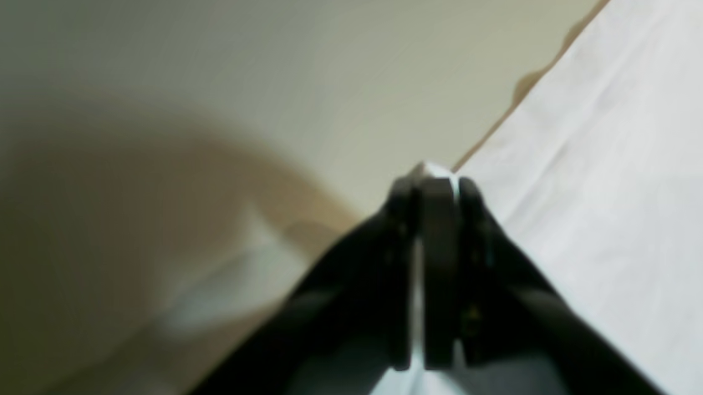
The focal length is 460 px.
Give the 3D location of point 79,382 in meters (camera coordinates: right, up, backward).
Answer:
(-0.078, -0.054, -0.143)

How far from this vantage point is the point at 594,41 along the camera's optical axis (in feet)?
0.787

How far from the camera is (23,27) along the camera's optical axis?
0.186 metres

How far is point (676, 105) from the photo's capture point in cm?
23.4

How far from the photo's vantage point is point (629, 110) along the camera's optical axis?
22.5 cm

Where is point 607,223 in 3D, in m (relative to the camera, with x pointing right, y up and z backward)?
(0.118, -0.012, -0.193)

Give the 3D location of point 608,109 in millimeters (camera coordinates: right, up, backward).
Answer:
(134, 47, -223)

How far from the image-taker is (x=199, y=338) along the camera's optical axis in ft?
0.499

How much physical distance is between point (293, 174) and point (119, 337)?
77 mm

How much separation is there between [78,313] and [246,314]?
4.8cm

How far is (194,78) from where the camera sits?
188 millimetres

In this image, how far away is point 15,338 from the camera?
0.479 feet

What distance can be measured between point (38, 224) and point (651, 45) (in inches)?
11.96

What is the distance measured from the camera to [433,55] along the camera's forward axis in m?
0.214

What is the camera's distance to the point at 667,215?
202 millimetres

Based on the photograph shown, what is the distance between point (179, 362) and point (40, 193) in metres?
0.070

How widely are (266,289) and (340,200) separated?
0.043 meters

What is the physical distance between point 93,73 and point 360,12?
10.8 centimetres
